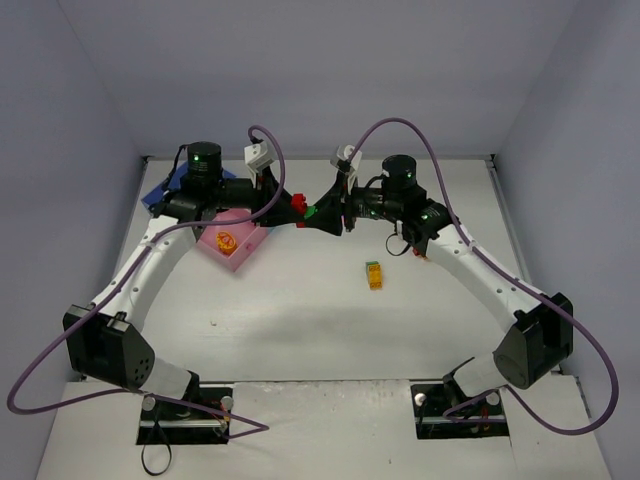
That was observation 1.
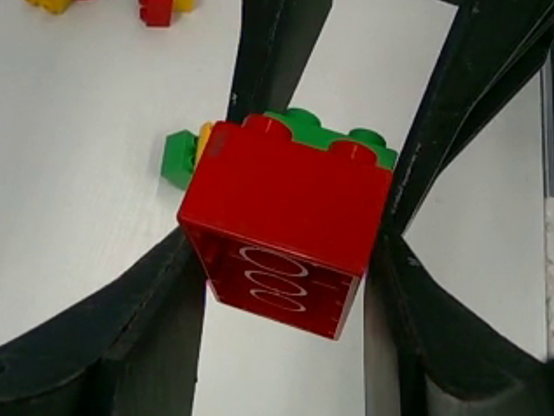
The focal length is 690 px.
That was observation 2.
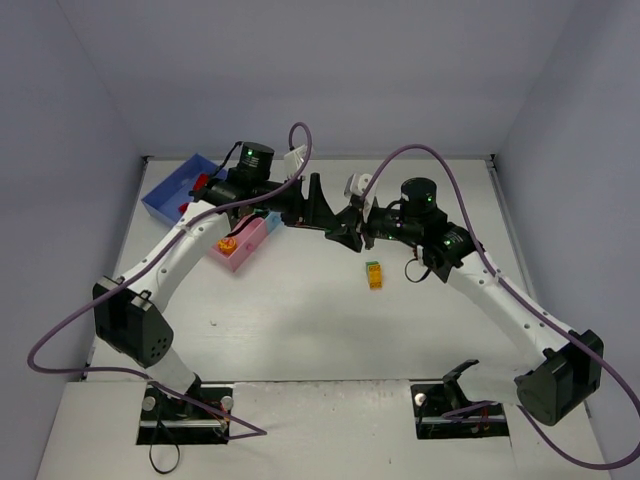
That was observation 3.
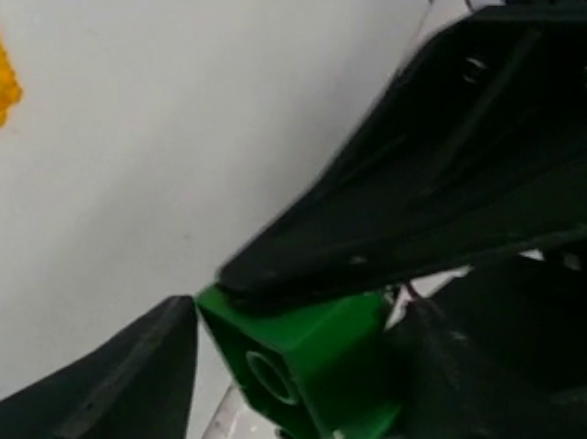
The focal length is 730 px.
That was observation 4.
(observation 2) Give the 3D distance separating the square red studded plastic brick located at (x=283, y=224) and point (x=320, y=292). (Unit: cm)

Estimated: 2.7 cm.

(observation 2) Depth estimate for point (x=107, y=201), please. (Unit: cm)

Roughly 47.0 cm from the viewpoint.

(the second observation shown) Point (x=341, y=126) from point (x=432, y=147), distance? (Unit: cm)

Close to 40.2 cm.

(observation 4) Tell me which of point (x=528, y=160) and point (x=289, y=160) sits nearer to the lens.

Point (x=528, y=160) is nearer the lens.

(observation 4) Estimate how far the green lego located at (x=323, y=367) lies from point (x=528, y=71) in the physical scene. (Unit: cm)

About 6.9 cm, straight-line.

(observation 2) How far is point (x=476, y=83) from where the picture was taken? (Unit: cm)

Roughly 13.4 cm.

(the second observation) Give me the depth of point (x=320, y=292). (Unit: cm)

That's 13.0 cm.

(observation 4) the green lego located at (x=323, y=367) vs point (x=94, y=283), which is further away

Point (x=94, y=283) is more distant.

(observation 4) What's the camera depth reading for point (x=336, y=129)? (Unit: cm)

Point (x=336, y=129) sits about 59.7 cm away.

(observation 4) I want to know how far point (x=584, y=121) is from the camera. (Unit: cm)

Roughly 13.5 cm from the viewpoint.

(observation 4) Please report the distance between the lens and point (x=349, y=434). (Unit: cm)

Its depth is about 13.4 cm.

